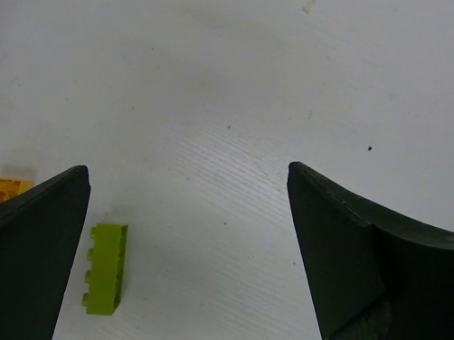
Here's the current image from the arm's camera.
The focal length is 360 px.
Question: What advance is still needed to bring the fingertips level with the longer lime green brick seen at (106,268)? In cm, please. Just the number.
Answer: 0.7

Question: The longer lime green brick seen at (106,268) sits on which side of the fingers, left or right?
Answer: left

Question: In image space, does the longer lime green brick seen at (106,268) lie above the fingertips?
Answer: no

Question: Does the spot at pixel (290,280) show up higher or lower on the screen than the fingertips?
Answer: lower

